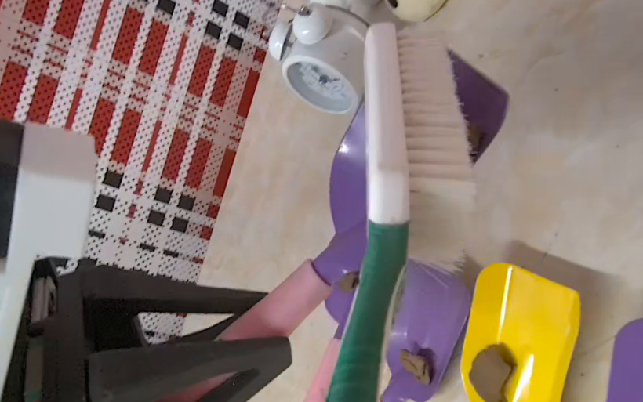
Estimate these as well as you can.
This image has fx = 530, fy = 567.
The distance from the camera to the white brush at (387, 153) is 13.8 cm.
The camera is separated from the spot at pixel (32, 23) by 62.7 cm.
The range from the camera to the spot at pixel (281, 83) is 66.9 cm.
